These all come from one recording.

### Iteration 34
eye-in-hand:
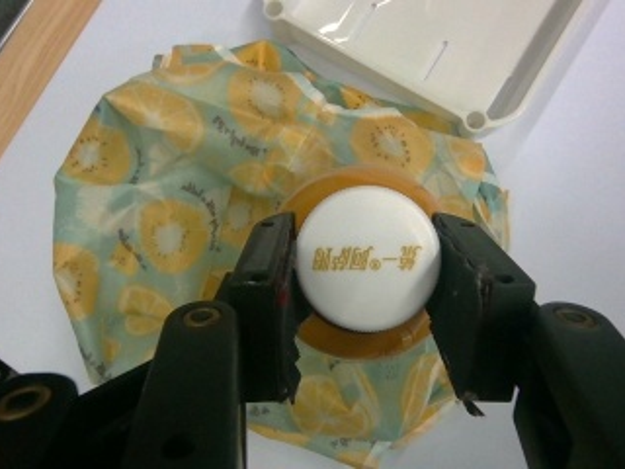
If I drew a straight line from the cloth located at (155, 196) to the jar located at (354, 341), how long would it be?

~18.4 centimetres.

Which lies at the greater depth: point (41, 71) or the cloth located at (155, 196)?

Point (41, 71).

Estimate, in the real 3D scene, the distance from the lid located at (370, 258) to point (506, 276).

~2.9 centimetres.

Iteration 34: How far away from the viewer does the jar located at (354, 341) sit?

~10.7 centimetres.

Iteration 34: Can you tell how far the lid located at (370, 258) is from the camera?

~9.4 centimetres.


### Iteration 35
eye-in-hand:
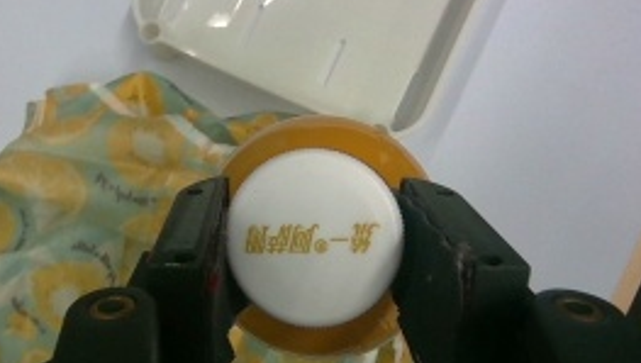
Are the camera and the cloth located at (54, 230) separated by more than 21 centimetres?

Yep.

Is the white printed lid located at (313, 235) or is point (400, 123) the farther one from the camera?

Point (400, 123).

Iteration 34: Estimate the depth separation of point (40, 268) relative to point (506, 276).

~27.0 centimetres.

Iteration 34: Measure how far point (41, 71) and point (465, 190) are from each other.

~37.7 centimetres.

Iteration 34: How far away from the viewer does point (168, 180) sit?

~25.3 centimetres.

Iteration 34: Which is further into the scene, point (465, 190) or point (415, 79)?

Point (415, 79).

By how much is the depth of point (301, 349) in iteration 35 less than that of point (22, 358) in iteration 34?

23.4 centimetres.

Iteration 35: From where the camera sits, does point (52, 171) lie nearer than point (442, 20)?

Yep.

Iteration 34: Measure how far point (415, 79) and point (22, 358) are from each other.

~37.8 centimetres.

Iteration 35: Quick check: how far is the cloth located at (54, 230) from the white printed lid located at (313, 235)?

~24.4 centimetres.

